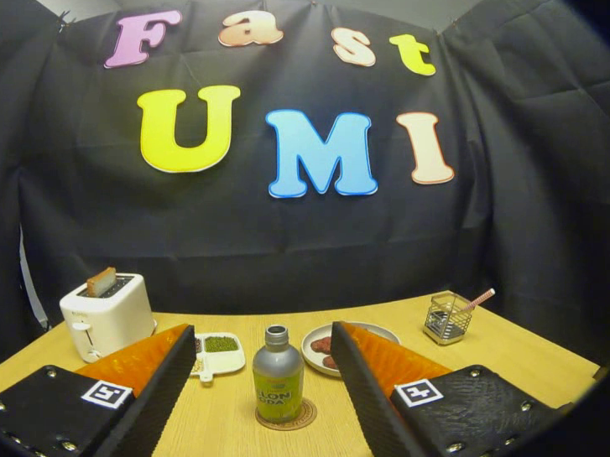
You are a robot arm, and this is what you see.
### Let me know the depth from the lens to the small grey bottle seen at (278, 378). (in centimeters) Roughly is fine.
Roughly 26 cm from the viewpoint.

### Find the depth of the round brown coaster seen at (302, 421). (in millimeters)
Close to 298 mm.

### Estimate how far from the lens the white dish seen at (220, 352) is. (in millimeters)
Close to 499 mm.

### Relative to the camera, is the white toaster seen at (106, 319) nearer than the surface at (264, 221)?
yes

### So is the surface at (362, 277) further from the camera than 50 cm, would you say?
yes

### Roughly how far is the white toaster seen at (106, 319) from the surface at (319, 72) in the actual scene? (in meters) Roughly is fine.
It's about 0.95 m.

